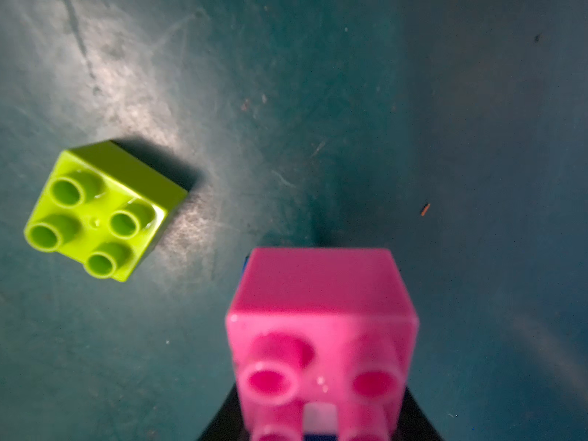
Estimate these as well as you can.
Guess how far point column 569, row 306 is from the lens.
0.138 m.
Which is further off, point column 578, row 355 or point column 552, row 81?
Point column 578, row 355.
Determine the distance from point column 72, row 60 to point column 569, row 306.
0.263 m.
